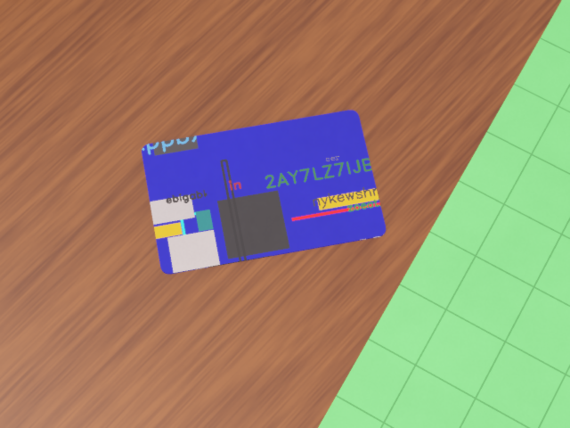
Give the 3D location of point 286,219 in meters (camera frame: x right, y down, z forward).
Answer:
(0.001, 0.002, 0.455)

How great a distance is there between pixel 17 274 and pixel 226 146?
0.093m

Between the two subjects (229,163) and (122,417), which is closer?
(122,417)

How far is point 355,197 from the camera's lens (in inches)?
18.07

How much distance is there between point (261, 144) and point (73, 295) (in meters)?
0.092

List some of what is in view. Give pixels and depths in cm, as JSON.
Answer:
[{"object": "card", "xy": [261, 192], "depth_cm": 45.9}]

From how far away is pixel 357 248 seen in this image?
452 millimetres

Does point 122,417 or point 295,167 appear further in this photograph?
point 295,167

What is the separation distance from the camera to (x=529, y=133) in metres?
0.471

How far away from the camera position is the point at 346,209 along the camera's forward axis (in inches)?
17.99

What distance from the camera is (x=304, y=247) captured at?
45.1 cm

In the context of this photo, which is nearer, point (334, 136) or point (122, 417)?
point (122, 417)

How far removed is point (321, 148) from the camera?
46.6cm

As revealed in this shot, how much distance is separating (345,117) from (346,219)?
0.142ft

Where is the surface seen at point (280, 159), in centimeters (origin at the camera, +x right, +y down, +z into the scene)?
(-0.2, -2.1, 46.4)

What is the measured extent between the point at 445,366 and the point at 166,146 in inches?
5.34

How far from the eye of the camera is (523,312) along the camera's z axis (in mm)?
443

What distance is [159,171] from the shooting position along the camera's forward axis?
0.462 m
